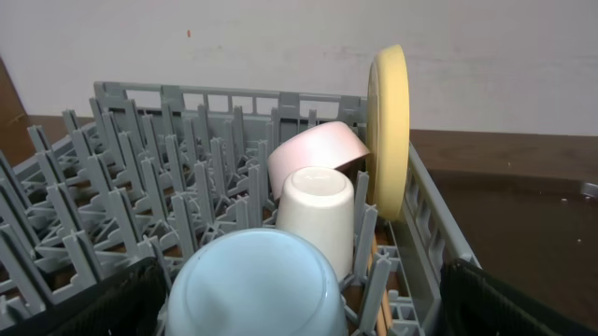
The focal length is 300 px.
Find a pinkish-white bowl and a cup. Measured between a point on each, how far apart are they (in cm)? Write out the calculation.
Pinkish-white bowl: at (327, 146), depth ≈ 29.8 cm
Cup: at (316, 204), depth ≈ 22.9 cm
Offset in the image plane ≈ 5.1 cm
Depth offset = 29.8 - 22.9 = 6.9 cm
Straight-line distance = √(offset in the image plane² + depth offset²) = √(5.1² + 6.9²) = 8.6 cm
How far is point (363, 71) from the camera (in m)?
0.568
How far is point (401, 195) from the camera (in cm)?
26.2
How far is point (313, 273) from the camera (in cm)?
18.2
